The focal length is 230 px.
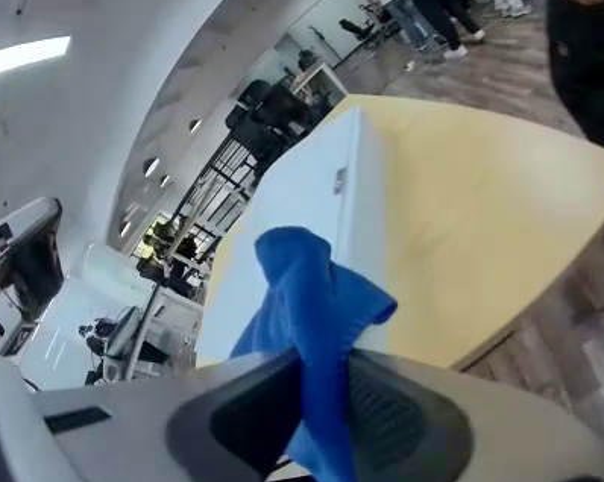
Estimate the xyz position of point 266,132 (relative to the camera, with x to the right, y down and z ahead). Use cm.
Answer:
(-46.4, -134.6, 270.5)

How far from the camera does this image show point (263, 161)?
279.6 cm

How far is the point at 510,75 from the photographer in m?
0.972

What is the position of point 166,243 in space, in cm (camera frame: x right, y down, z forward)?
(-229.3, 4.6, 365.1)

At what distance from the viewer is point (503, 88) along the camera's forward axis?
0.988 meters

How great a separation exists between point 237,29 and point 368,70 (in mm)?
3449

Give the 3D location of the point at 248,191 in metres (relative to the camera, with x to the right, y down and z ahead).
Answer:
(-0.792, -0.714, 3.298)

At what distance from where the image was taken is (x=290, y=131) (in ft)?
7.097

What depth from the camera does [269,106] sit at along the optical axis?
1.875 m

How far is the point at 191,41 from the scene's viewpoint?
2199 millimetres

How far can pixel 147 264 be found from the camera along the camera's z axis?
4.586 meters

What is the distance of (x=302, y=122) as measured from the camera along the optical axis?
2.065 m

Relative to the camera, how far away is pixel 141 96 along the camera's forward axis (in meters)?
2.575
